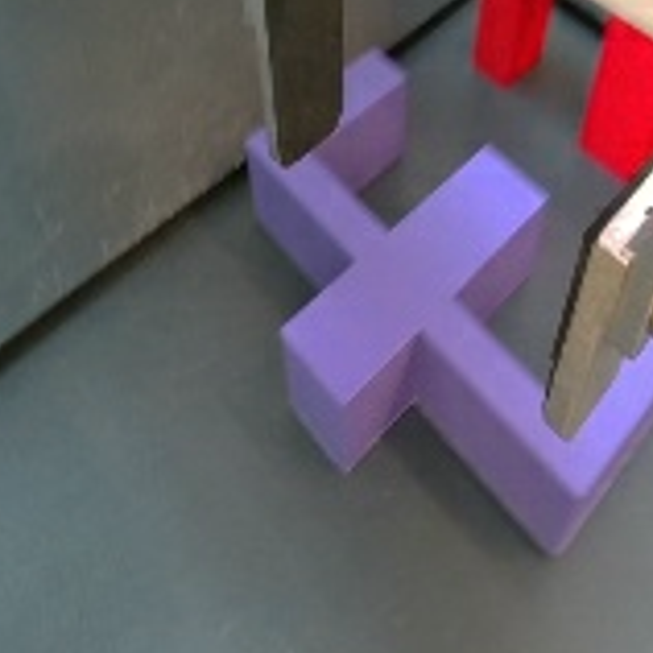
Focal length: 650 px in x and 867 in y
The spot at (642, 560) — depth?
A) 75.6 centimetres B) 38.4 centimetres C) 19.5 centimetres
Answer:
C)
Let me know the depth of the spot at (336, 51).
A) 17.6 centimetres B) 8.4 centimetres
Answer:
A)
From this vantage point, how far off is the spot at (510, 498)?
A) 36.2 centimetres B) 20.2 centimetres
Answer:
B)
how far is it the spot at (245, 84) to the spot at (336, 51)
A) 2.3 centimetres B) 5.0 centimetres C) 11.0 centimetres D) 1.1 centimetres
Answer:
C)
